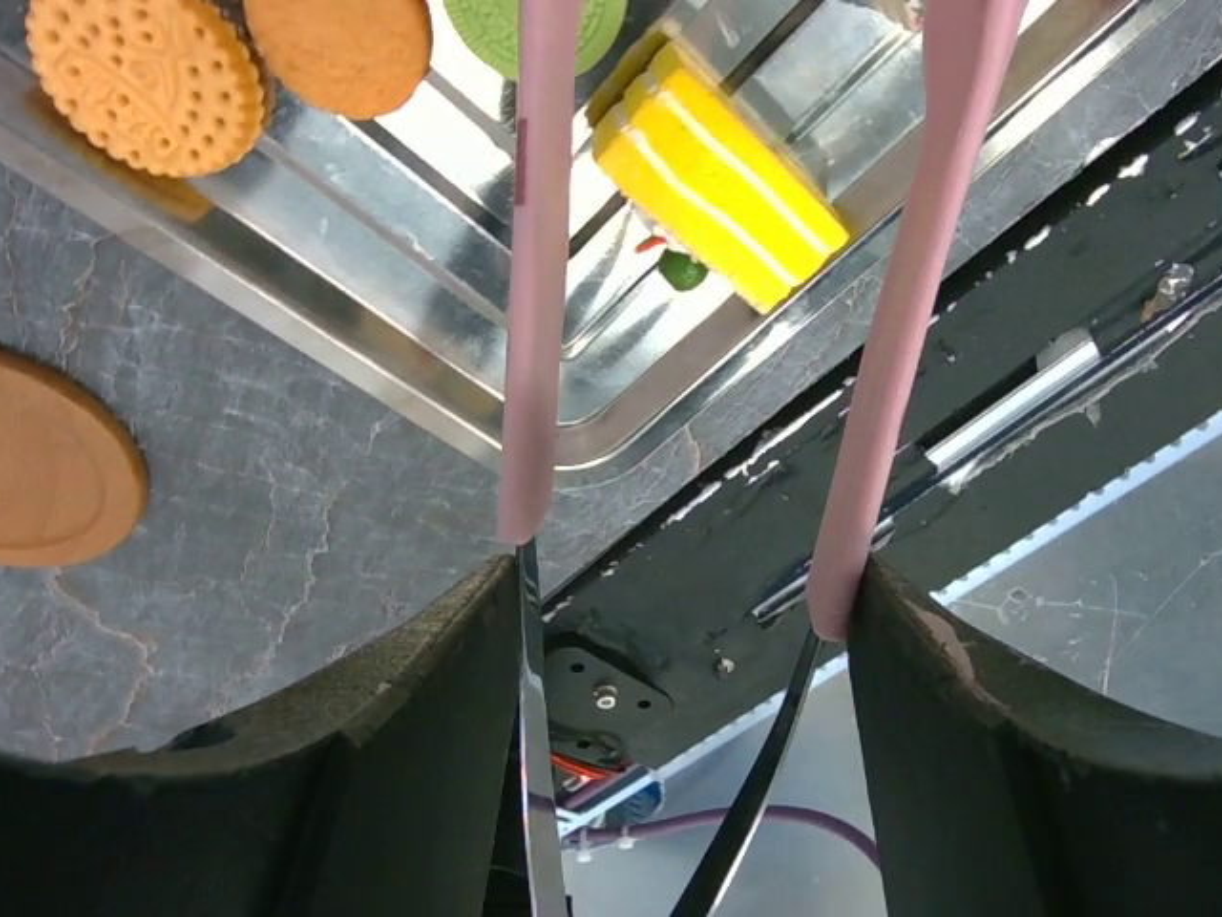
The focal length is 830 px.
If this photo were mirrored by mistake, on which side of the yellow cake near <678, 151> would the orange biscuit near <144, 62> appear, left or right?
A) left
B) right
B) right

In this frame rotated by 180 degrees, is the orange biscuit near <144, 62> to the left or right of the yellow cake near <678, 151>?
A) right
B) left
A) right

